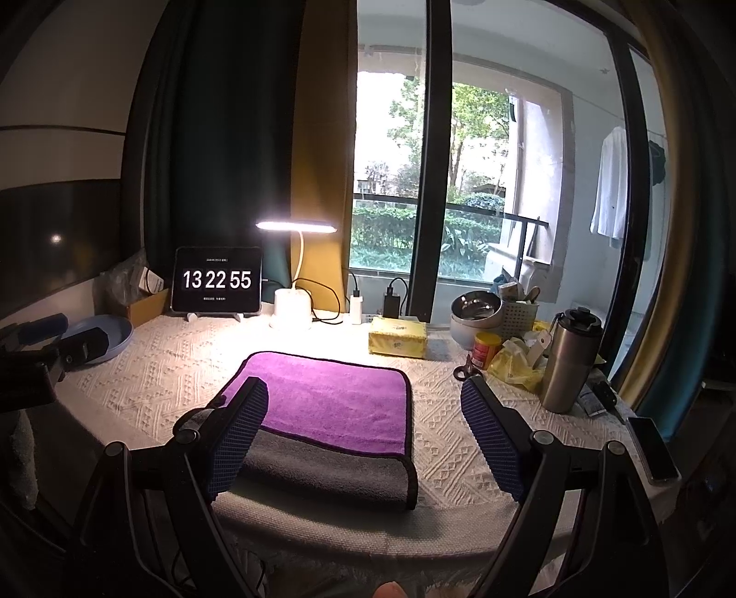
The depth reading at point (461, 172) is 2178 mm.
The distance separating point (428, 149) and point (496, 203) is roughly 1924 mm.
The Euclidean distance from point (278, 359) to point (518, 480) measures 504 mm.
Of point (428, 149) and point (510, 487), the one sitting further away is point (428, 149).
